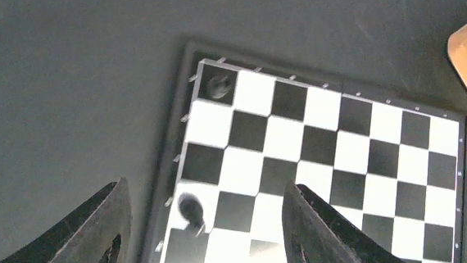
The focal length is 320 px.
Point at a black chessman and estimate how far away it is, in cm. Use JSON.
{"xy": [191, 209], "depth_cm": 23.6}
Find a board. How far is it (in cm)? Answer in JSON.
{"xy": [380, 154], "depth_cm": 27.8}
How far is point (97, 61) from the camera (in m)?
0.254
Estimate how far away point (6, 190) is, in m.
0.228
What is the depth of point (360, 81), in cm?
30.2
